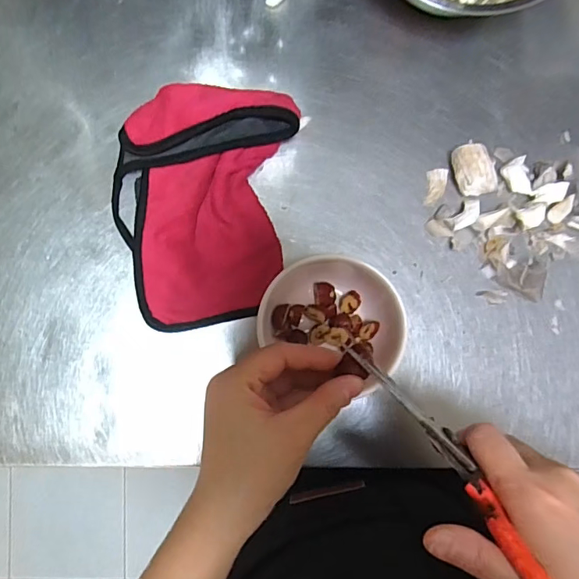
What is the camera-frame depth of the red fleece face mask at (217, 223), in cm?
41.0
